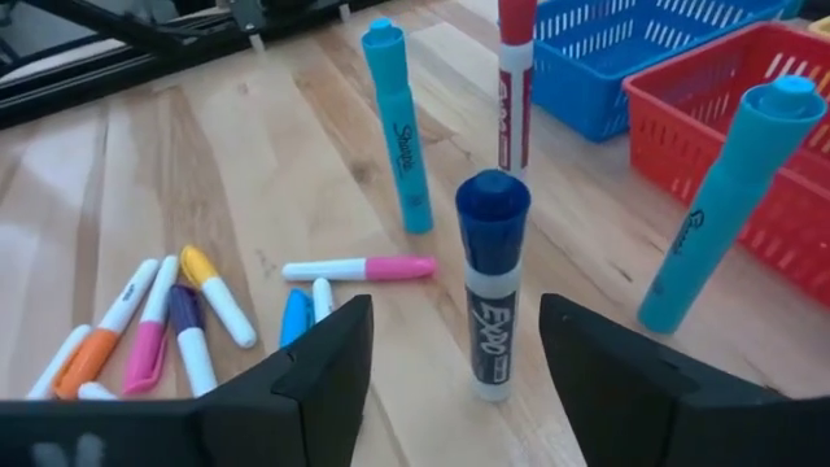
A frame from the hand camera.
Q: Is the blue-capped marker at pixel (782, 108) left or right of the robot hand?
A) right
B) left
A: A
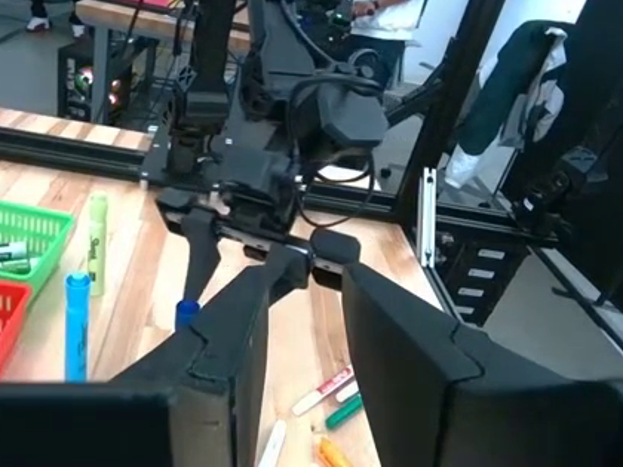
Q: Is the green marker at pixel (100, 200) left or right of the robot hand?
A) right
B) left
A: B
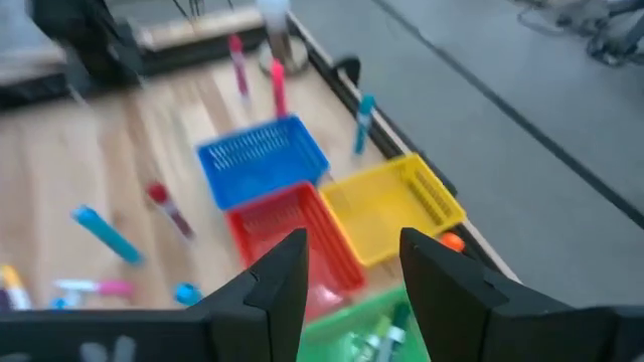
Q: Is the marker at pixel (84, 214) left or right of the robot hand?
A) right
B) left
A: B
